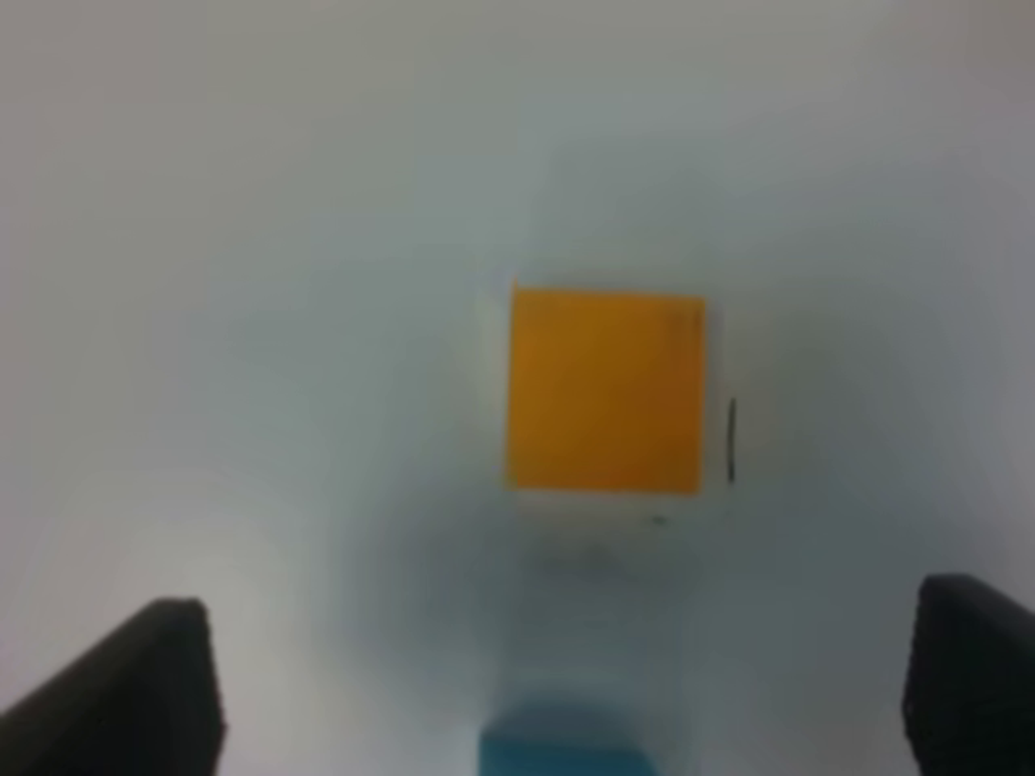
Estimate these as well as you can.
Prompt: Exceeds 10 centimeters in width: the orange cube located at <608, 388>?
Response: no

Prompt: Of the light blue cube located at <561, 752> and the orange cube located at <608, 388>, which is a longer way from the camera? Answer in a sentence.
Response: The light blue cube is farther.

